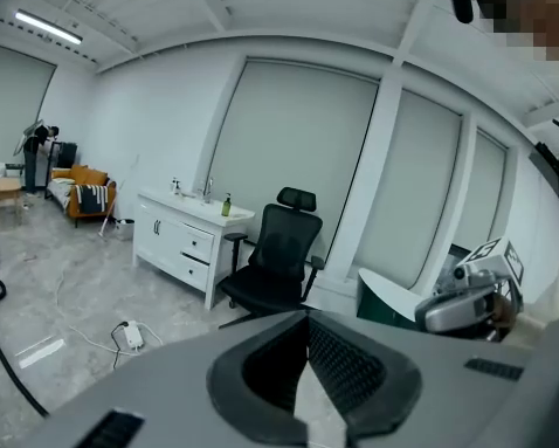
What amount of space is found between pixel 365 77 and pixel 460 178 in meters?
1.473

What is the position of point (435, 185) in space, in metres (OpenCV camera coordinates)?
(1.580, -0.411, 1.384)

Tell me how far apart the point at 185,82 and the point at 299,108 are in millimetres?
1519

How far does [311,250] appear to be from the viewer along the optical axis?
175.6 cm

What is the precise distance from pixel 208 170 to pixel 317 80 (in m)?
1.580

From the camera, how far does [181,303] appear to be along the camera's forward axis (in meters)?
1.349

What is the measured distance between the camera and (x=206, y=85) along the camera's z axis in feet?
5.657

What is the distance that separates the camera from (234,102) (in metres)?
1.839

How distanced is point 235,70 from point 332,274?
8.196 ft

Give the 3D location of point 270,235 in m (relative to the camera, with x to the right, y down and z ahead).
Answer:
(-0.076, 0.100, 1.515)

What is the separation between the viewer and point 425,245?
145.3cm

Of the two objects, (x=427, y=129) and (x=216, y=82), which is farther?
(x=216, y=82)

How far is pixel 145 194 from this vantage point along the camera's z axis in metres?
1.396

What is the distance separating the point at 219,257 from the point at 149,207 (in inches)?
31.79

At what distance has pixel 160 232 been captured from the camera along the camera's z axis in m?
1.412

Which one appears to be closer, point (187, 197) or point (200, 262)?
point (200, 262)

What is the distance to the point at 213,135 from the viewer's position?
1840 millimetres

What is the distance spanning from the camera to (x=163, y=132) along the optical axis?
188.7cm

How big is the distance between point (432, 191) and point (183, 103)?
296.5cm

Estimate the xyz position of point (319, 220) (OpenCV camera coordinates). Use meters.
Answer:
(0.347, -0.031, 1.499)
